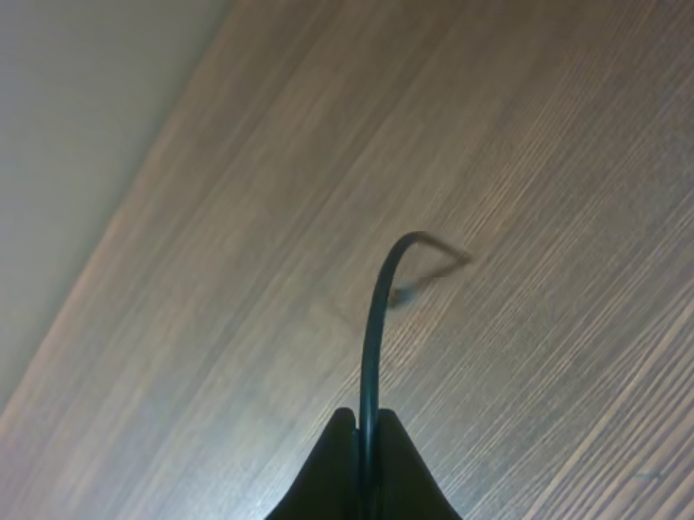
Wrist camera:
From where the picture was taken, the spot at x=285, y=96 is about 45.7cm away.
The spot at x=586, y=145 lies at roughly 31.6cm from the camera.
The spot at x=597, y=484 appears at a camera distance of 28.0cm.
Seen from the camera, the spot at x=651, y=101 lies at a depth of 30.0cm.
Between the spot at x=451, y=106 and the spot at x=3, y=292, the one lying at greater depth is the spot at x=3, y=292.
The distance between the lens and the spot at x=498, y=90 is 35.4cm.
